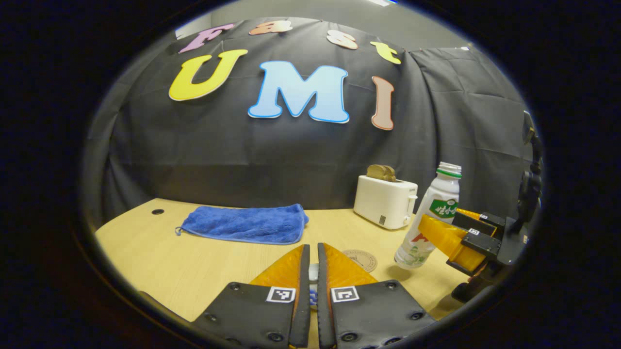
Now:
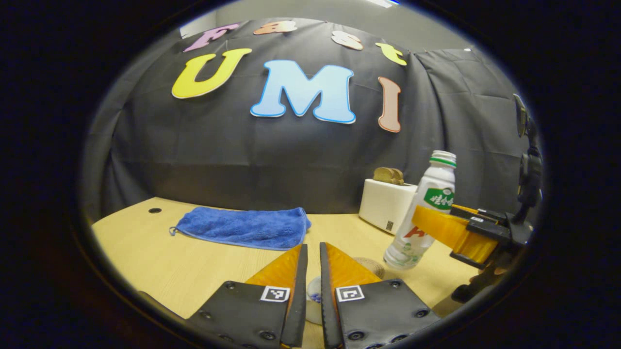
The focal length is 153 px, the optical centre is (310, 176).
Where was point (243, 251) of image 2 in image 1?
[247, 246]
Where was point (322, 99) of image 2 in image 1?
[317, 99]
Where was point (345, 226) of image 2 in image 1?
[341, 221]
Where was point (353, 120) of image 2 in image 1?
[347, 119]
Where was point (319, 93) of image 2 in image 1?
[314, 93]
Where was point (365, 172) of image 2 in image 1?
[359, 169]
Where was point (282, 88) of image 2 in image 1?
[278, 89]
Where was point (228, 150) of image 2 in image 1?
[227, 151]
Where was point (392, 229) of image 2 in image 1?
[384, 223]
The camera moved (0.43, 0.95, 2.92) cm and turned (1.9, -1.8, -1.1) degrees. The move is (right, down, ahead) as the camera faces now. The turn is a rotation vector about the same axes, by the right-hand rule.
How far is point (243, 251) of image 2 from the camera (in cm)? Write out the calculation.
Same point in image 1: (247, 246)
Lens distortion: too large to triangulate
Estimated depth ≈ 29.3 cm
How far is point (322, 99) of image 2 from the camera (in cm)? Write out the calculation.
Same point in image 1: (317, 99)
Lens distortion: too large to triangulate
Estimated depth ≈ 53.3 cm
